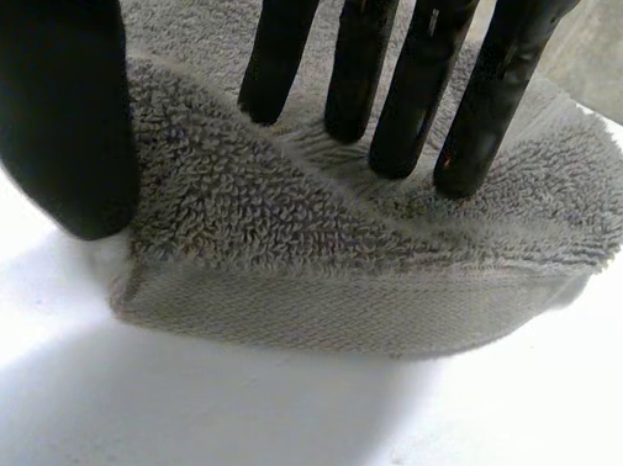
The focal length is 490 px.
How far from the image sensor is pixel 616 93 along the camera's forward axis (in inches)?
22.36

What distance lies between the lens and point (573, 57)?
0.584 metres

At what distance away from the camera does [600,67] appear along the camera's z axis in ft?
1.873

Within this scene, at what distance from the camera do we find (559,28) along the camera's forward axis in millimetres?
583
